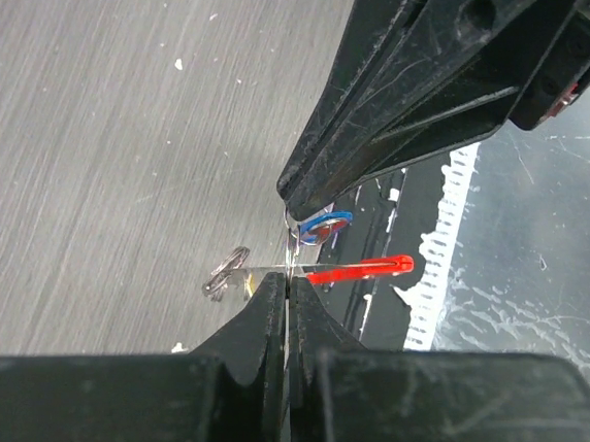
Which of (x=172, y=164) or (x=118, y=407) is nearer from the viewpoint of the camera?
(x=118, y=407)

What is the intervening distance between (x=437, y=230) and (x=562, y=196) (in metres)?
0.145

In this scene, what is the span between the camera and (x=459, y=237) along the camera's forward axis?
44.8 centimetres

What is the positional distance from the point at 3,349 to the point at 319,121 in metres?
0.394

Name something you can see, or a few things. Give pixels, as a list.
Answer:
- thin grey metal keyring [292, 248]
- blue plastic tag [325, 225]

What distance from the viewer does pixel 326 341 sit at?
0.088 metres

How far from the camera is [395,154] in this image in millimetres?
156

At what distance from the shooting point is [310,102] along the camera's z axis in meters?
0.460

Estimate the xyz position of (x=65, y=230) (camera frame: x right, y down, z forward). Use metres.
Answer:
(-0.214, 0.009, 0.411)

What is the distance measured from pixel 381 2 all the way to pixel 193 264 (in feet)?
1.117

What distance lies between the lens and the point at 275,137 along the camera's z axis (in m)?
0.450

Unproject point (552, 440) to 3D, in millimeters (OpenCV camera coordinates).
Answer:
(18, 15, 30)

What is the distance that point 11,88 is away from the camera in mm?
430

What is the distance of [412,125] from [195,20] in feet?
1.312

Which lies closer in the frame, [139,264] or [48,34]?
[139,264]

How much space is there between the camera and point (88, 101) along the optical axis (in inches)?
17.15

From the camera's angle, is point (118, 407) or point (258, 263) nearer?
point (118, 407)

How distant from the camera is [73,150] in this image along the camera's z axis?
0.426 meters
